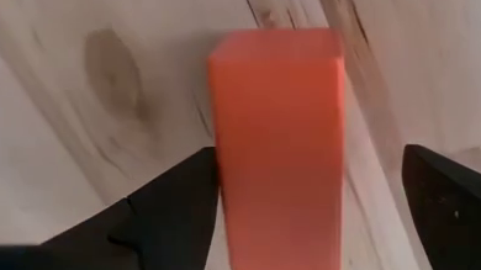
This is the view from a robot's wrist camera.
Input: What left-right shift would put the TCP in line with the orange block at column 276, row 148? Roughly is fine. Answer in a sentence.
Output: In the left-right direction, the orange block at column 276, row 148 is displaced from the claw by 0.01 meters left.
